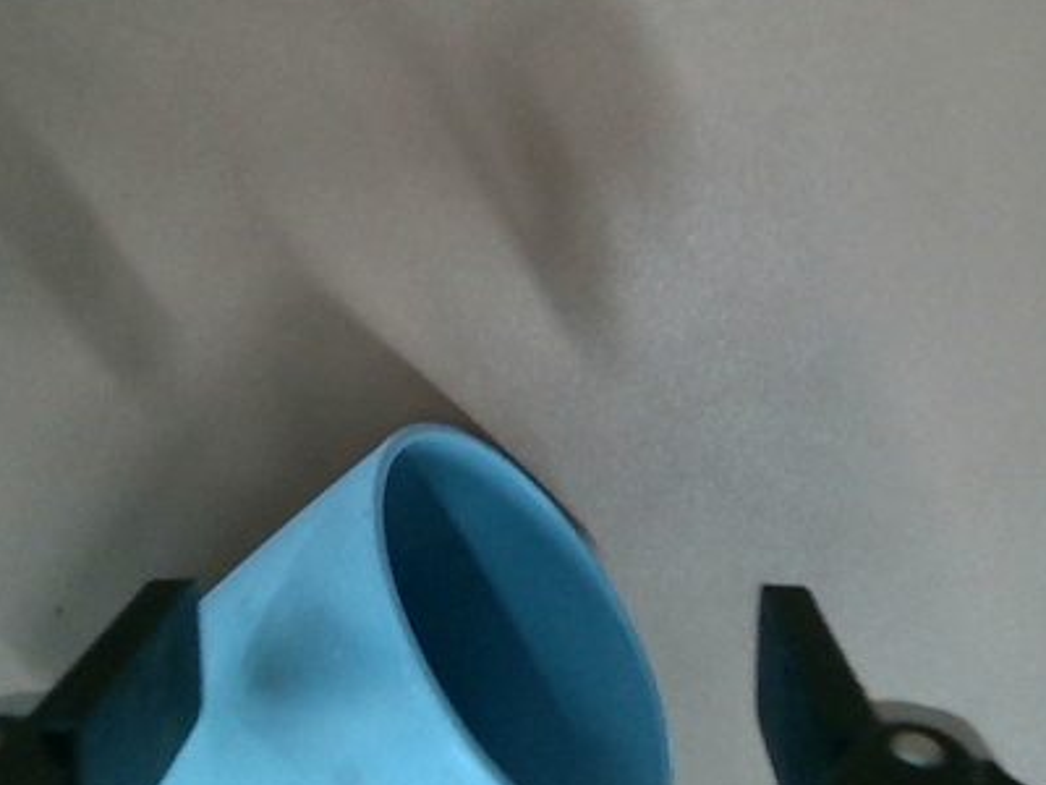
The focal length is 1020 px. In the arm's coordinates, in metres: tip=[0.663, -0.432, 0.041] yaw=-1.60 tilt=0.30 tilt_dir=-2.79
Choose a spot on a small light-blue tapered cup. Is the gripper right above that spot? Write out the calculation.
Small light-blue tapered cup: pixel (432, 702)
Going straight down, the gripper lands at: (478, 651)
Gap right in the image: about -0.007 m
Gap up in the image: about 0.011 m, after correcting for the viewing angle (in raw pixels, the point is below the landing spot)
Image right, in the arm's axes = (cos(yaw), sin(yaw)) = (cos(-1.60), sin(-1.60)) = (-0.029, -1.000)
Image up, in the arm's axes = (-sin(yaw), cos(yaw)) = (1.000, -0.029)
Move = gap right * image right + gap up * image up = -0.007 * (-0.029, -1.000) + 0.011 * (1.000, -0.029) = (0.011, 0.007) m
New position = tip + move = (0.663, -0.432) + (0.011, 0.007) = (0.674, -0.425) m
Distance to move = sqrt(0.011^2 + 0.007^2) = 0.013 m
Lined up (within 0.02 m)? 0.013 < 0.02, so yes
